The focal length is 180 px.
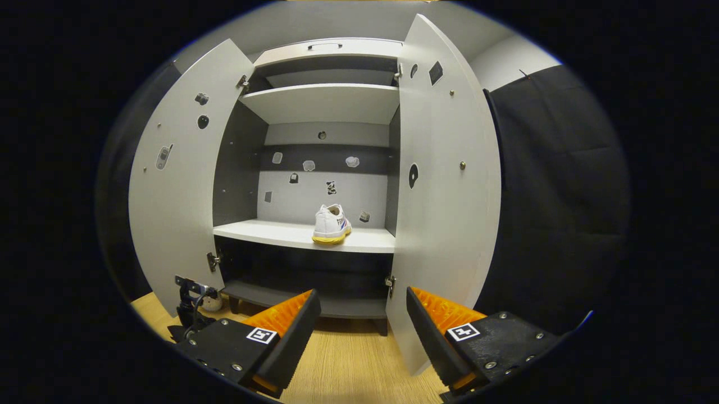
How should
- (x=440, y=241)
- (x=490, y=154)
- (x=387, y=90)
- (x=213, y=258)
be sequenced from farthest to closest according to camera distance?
1. (x=387, y=90)
2. (x=213, y=258)
3. (x=440, y=241)
4. (x=490, y=154)

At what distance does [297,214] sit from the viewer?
645mm

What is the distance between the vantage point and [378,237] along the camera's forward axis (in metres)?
0.49

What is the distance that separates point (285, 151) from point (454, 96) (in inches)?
25.13

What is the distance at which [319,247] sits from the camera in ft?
1.21

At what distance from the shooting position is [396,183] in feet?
1.61

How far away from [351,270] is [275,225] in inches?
12.88

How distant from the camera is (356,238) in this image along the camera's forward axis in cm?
45.6

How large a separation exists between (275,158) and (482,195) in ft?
2.28

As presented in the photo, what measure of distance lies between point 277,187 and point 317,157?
7.91 inches

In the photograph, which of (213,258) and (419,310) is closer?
(419,310)

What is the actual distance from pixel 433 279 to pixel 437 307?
8.6cm

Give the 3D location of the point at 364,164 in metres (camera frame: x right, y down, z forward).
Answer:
(0.013, -0.175, 0.646)

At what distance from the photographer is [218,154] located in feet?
1.17

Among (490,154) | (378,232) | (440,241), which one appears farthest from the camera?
(378,232)

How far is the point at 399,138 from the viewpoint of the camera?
1.540 feet

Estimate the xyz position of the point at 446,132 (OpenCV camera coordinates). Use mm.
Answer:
(96, -94, 168)

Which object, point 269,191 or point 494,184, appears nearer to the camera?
point 494,184

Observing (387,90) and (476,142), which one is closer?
(476,142)

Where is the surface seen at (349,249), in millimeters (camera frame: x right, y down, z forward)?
(-23, 105, 373)

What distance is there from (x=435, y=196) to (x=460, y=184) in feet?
0.18

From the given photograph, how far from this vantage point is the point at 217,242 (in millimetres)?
367

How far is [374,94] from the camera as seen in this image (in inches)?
16.88
